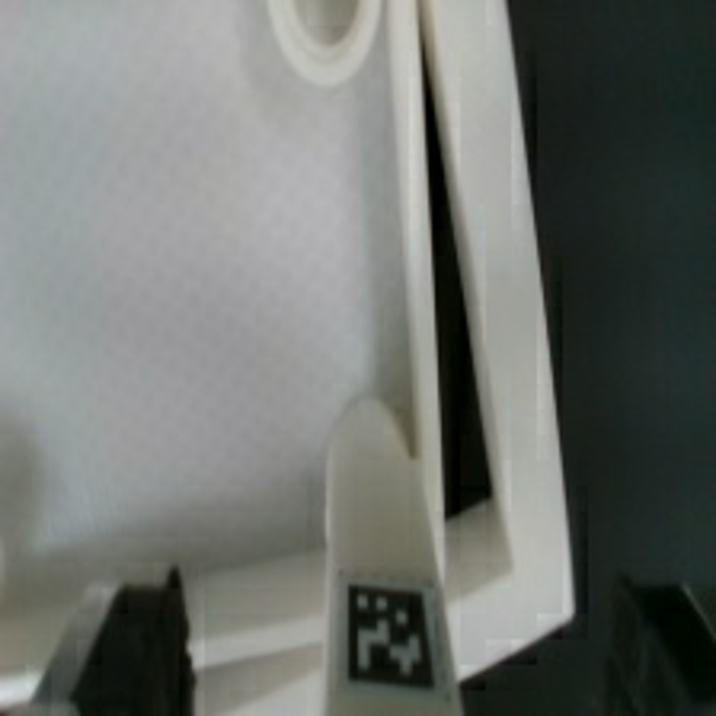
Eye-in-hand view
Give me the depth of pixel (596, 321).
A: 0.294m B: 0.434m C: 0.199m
C
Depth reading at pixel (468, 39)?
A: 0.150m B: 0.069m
A
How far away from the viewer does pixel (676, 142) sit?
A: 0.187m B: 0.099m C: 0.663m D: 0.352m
A
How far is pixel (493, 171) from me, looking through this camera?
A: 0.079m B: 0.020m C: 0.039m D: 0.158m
D
